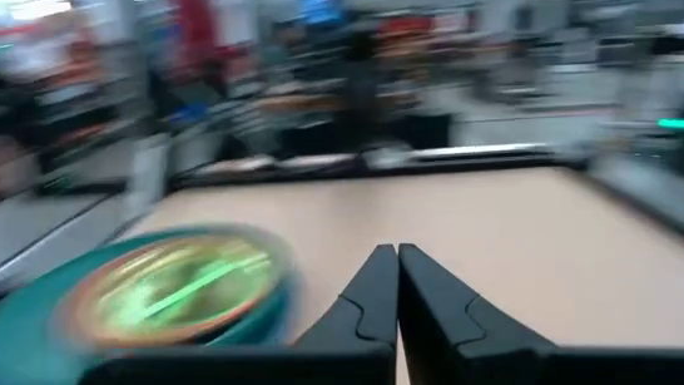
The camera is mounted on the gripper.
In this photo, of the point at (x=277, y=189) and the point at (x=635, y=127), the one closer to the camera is the point at (x=277, y=189).
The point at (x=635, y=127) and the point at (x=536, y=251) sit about 376 centimetres from each other.
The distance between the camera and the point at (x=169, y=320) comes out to 34 centimetres.
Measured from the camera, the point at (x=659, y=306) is 36 centimetres away.
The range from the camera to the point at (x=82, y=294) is 38 centimetres.
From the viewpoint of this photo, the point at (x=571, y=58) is 424 centimetres away.
